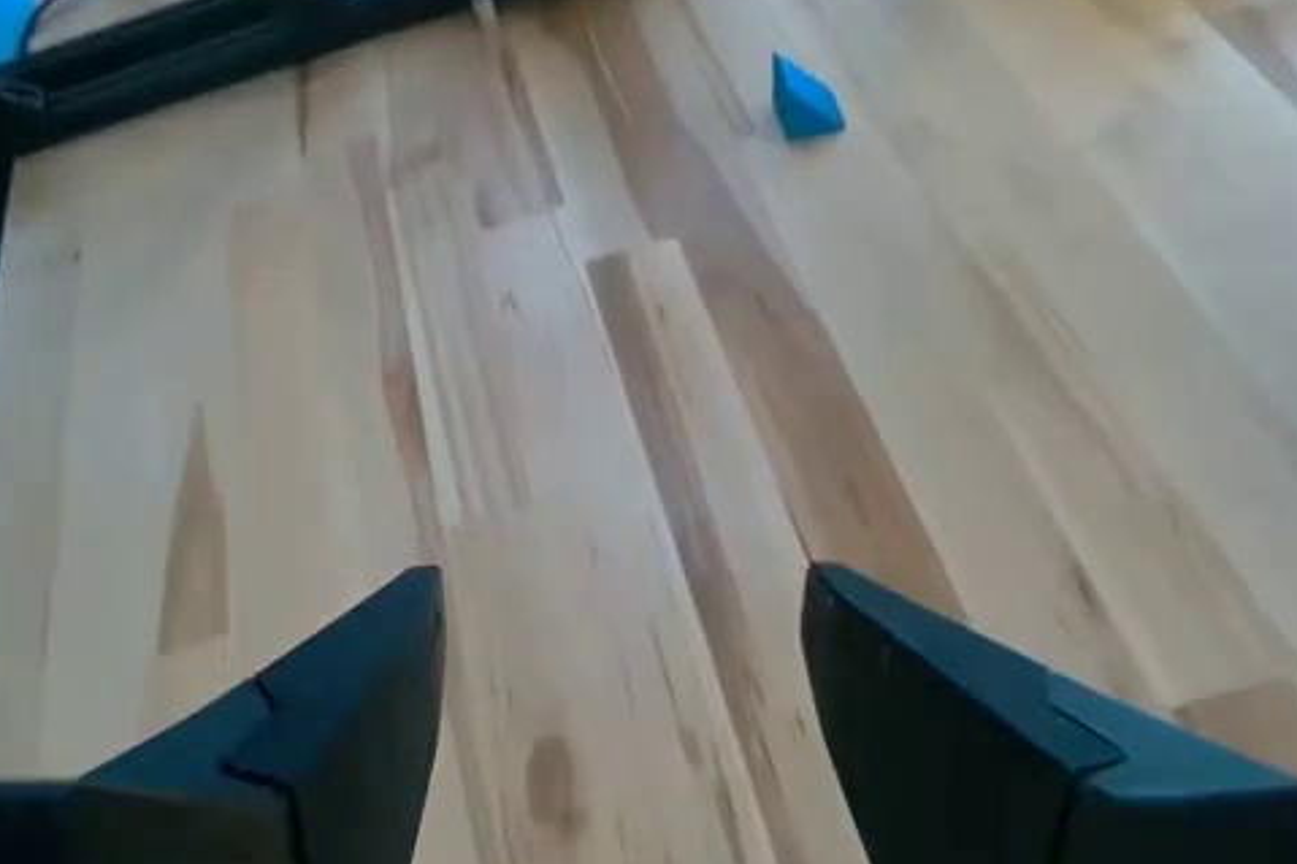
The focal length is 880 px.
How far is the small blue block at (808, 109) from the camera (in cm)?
41.0
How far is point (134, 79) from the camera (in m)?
0.532
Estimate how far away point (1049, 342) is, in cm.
34.8
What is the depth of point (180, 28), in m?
0.540
